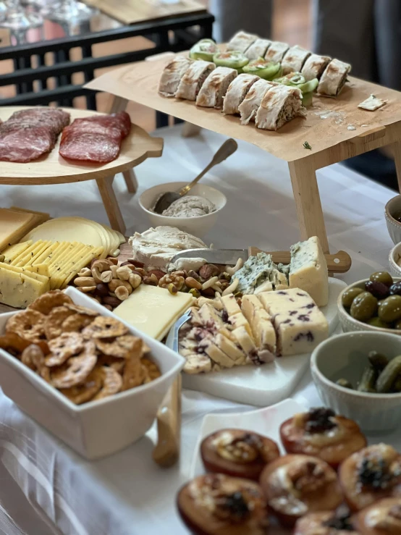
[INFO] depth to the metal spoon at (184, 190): 57.5 inches
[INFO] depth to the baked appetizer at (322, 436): 37.0 inches
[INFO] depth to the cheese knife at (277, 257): 49.7 inches
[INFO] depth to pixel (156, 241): 50.6 inches
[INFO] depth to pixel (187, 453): 39.5 inches
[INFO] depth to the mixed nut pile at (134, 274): 46.9 inches
